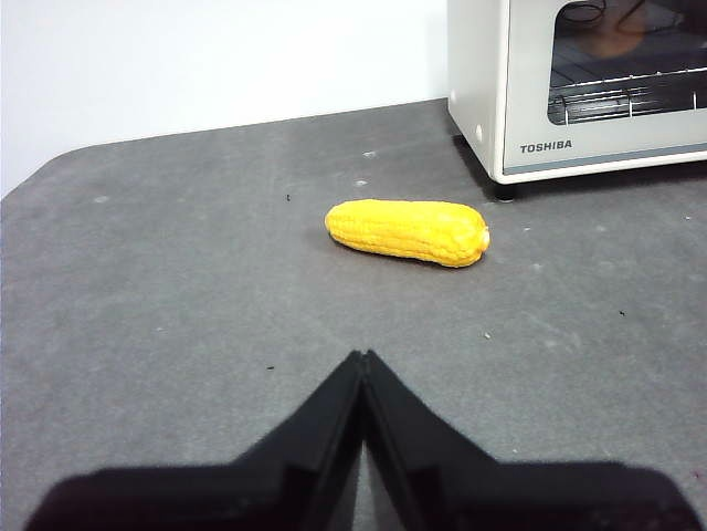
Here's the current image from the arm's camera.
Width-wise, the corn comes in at 4.3 cm.
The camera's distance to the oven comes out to 37.8 cm.
